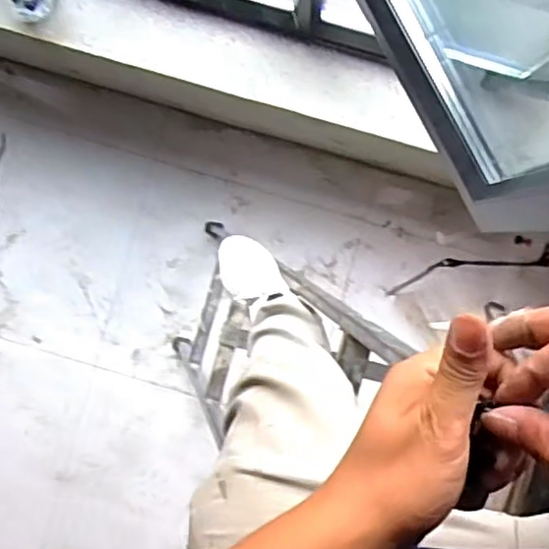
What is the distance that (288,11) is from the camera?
1.761 meters

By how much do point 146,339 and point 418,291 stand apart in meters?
1.011

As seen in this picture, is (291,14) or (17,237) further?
(17,237)

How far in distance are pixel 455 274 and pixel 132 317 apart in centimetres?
118.7

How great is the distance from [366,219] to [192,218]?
639 millimetres

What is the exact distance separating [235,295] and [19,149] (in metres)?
1.616

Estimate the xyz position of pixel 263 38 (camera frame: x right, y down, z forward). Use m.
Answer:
(-0.031, -0.648, 1.800)

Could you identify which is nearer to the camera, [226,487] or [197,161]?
[226,487]

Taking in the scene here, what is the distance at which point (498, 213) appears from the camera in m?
1.044

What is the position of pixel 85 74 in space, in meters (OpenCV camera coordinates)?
(-0.727, -0.769, 2.520)

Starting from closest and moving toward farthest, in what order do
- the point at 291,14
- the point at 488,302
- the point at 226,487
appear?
the point at 226,487, the point at 291,14, the point at 488,302

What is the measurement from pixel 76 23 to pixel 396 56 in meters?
1.103

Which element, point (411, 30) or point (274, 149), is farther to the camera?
point (274, 149)

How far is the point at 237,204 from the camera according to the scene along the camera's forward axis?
2.456 meters

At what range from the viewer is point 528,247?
7.879ft

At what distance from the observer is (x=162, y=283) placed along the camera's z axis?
2427 mm

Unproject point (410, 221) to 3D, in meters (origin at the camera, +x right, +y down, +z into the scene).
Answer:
(0.495, -0.192, 2.396)

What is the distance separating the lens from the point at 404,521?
0.312 meters

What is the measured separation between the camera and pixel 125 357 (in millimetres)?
2443

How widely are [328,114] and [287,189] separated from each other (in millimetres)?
617

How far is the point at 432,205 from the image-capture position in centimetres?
237.0

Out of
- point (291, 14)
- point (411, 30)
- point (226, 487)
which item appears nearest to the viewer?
point (226, 487)

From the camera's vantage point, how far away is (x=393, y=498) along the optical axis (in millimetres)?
311
